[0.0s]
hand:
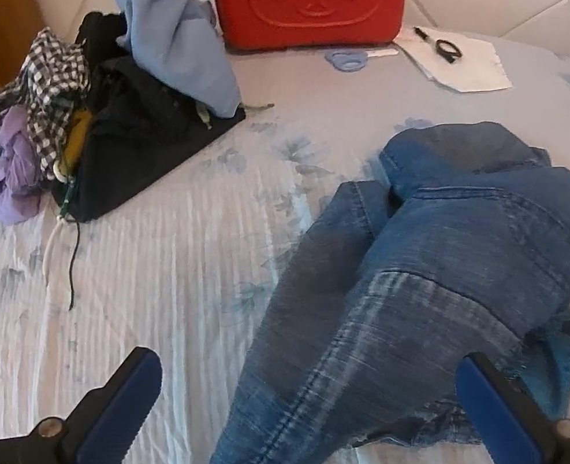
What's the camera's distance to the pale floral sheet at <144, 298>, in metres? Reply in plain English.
The camera depth at the pale floral sheet at <144, 298> is 0.313 m.
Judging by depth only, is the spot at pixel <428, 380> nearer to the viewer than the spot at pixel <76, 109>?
yes
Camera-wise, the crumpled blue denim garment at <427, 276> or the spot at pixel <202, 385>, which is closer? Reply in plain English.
Between the crumpled blue denim garment at <427, 276> and the spot at pixel <202, 385>, the one closer to the camera is the crumpled blue denim garment at <427, 276>.
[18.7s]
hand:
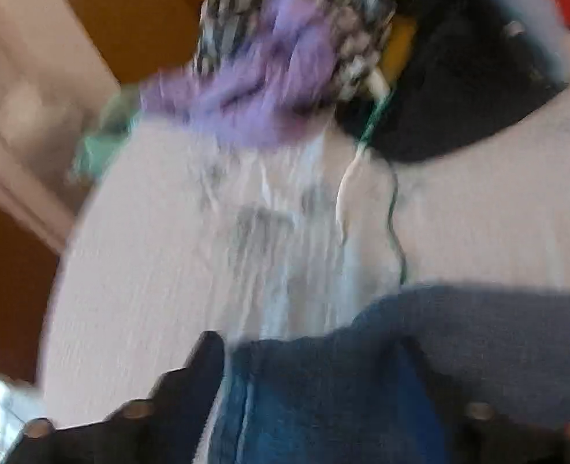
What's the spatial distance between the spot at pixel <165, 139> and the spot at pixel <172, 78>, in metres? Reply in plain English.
The distance of the spot at pixel <165, 139> from the spot at pixel <172, 78> is about 0.084 m.
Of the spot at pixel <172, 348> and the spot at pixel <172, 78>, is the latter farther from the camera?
yes
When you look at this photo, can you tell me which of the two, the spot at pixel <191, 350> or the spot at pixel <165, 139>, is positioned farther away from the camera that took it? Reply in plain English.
Given the spot at pixel <191, 350> and the spot at pixel <165, 139>, the farther one from the lens is the spot at pixel <165, 139>.
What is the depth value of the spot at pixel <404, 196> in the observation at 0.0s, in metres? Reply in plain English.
The distance from the camera to the spot at pixel <404, 196> in the observation at 0.0s comes out to 0.307 m.
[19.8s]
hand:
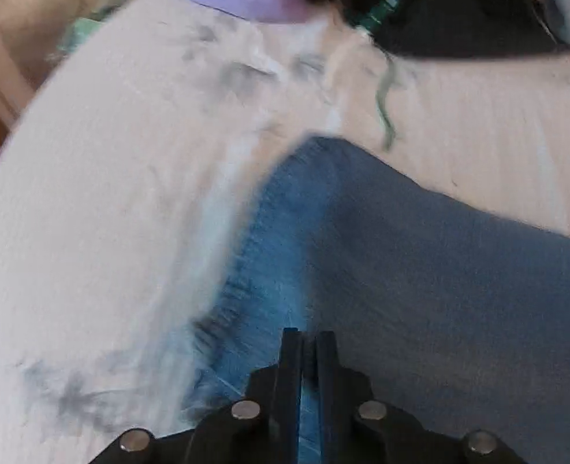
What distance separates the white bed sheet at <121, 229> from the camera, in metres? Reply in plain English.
From where the picture was taken, the white bed sheet at <121, 229> is about 0.202 m away.
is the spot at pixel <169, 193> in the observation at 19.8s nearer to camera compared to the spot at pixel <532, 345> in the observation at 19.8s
no
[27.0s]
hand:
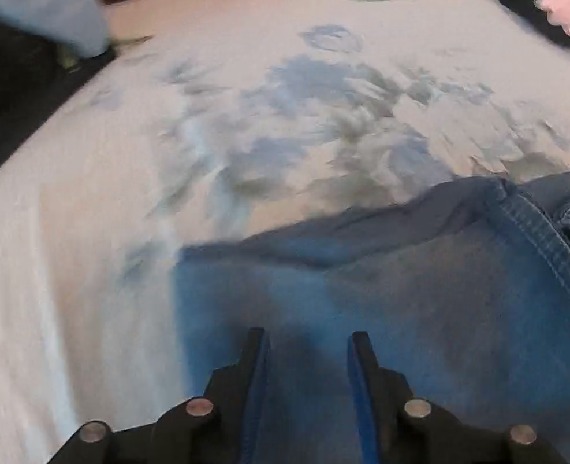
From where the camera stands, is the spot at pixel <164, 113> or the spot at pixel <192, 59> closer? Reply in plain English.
From the camera's viewpoint, the closer of the spot at pixel <164, 113> and the spot at pixel <192, 59> is the spot at pixel <164, 113>.
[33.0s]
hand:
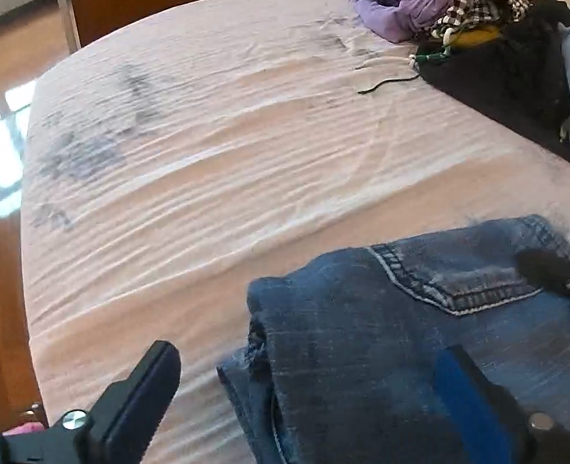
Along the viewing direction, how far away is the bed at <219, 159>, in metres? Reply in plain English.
In camera coordinates, the bed at <219, 159> has a depth of 0.268 m.
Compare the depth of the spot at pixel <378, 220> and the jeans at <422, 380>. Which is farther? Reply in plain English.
Between the jeans at <422, 380> and the spot at pixel <378, 220>, the one that lies farther from the camera is the spot at pixel <378, 220>.
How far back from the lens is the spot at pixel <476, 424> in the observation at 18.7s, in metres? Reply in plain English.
In camera coordinates, the spot at pixel <476, 424> in the observation at 18.7s has a depth of 0.067 m.
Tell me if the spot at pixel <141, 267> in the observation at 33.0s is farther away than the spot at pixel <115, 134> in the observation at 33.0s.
no
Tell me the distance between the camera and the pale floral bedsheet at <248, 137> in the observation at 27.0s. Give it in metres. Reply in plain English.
The pale floral bedsheet at <248, 137> in the observation at 27.0s is at a depth of 0.254 m.
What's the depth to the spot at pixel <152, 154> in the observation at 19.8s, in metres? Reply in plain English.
The spot at pixel <152, 154> in the observation at 19.8s is at a depth of 0.225 m.
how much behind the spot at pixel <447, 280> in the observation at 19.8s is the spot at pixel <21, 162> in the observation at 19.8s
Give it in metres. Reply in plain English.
The additional distance from the camera to the spot at pixel <21, 162> in the observation at 19.8s, beyond the spot at pixel <447, 280> in the observation at 19.8s, is 0.081 m.
